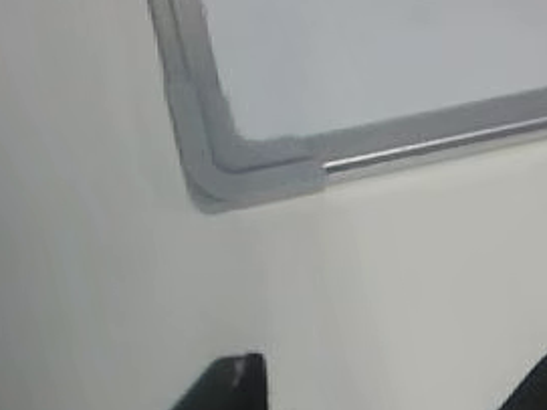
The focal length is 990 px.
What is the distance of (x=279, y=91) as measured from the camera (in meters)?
0.366

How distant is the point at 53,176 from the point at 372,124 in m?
0.116

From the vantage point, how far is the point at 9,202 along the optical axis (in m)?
0.362

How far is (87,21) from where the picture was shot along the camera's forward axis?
1.237 feet

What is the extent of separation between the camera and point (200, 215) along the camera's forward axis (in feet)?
1.186

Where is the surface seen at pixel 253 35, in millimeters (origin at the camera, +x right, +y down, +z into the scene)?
(-7, -63, 371)

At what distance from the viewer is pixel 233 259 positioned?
35.8 cm

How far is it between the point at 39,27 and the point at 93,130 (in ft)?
0.147

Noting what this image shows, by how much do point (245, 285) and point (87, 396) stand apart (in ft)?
0.209

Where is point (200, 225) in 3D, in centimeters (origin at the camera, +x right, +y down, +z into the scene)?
(-2.6, 0.7, 36.1)

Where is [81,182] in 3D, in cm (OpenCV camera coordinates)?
(-6.8, -0.8, 36.4)

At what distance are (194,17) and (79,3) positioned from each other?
44mm

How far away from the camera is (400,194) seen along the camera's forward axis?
36.4 centimetres

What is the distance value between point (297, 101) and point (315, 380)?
101 millimetres

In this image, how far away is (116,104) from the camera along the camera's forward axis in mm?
370

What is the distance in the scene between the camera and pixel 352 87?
1.202 ft

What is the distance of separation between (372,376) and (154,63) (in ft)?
0.458

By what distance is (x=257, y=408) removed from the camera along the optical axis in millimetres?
110
